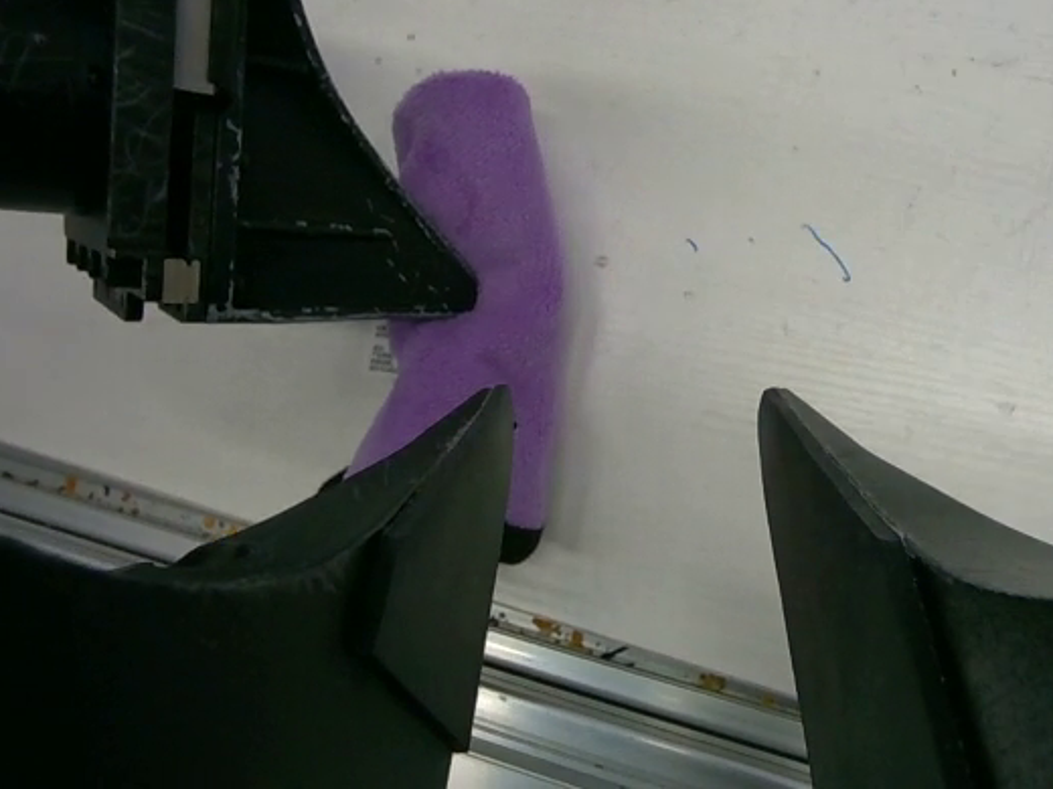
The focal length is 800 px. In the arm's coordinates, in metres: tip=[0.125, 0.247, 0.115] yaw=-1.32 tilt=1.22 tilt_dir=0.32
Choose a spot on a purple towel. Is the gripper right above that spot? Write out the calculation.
Purple towel: at (470, 162)
Going straight down, the gripper lands at: (696, 484)
Error right in the image ~ -0.058 m
Error up in the image ~ 0.086 m
Image right, in the arm's axes = (cos(yaw), sin(yaw)) = (cos(-1.32), sin(-1.32)) = (0.248, -0.969)
Image up, in the arm's axes = (-sin(yaw), cos(yaw)) = (0.969, 0.248)
Move = error right * image right + error up * image up = -0.058 * (0.248, -0.969) + 0.086 * (0.969, 0.248) = (0.069, 0.078) m
Goal = tip + move = (0.125, 0.247) + (0.069, 0.078) = (0.194, 0.325) m
Distance to move = sqrt(0.069**2 + 0.078**2) = 0.104 m
Lined up (within 0.02 m)? 0.104 >= 0.02, so no
